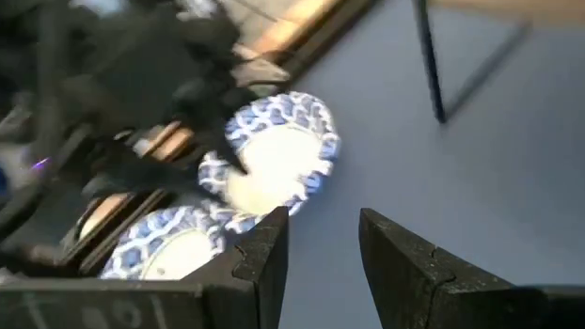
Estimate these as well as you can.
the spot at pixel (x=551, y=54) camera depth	28 centimetres
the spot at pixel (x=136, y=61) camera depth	18 centimetres
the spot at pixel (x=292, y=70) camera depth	44 centimetres
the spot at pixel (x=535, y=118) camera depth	26 centimetres
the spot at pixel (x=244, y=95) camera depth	42 centimetres
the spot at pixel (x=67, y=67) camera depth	16 centimetres
